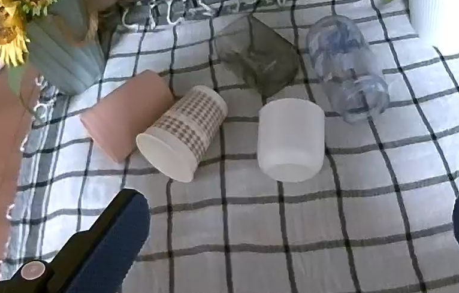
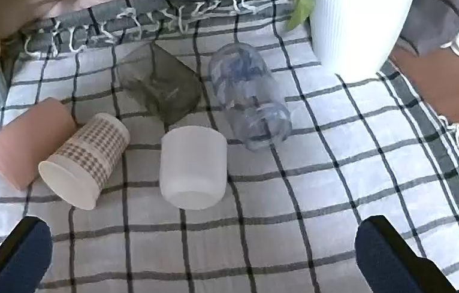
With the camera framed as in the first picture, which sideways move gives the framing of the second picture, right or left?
Right.
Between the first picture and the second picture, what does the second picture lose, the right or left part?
Left.
